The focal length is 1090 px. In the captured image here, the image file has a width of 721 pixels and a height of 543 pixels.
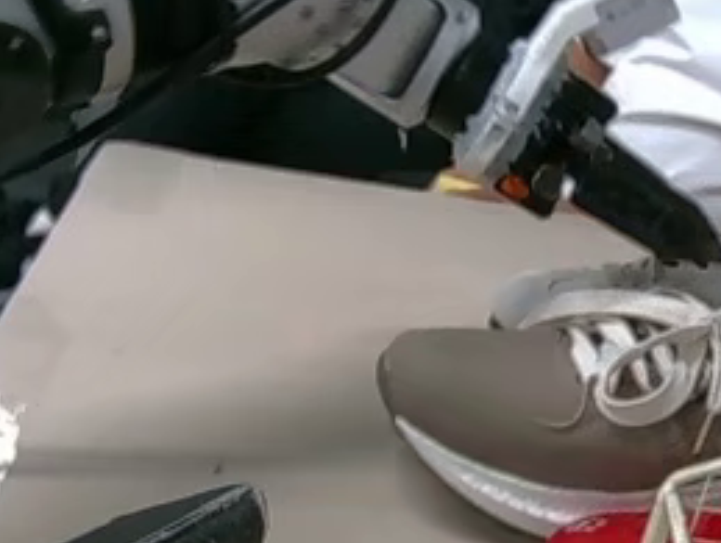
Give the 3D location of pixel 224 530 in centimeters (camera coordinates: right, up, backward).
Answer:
(-1.2, -2.2, -9.4)

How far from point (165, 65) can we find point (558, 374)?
17.5cm

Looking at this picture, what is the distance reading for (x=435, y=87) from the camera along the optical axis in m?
0.45

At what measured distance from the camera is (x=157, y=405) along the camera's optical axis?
1.565 feet

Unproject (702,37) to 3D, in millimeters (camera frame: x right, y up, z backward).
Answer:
(307, 213, -983)

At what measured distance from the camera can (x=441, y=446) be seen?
417 millimetres

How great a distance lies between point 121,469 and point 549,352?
171 millimetres

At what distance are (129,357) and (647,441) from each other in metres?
0.24

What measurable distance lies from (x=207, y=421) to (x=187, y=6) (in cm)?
17.0

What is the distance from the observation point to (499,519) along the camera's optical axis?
436 millimetres

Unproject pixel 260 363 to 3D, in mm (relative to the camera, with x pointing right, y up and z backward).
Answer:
(-45, -43, -514)

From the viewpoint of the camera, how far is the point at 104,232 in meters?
0.61

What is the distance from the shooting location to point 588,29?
43.1 centimetres

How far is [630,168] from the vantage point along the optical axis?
45.2 cm

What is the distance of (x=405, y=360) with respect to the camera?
0.43m

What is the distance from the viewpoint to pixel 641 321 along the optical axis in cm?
42.9

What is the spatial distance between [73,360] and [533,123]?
8.75 inches
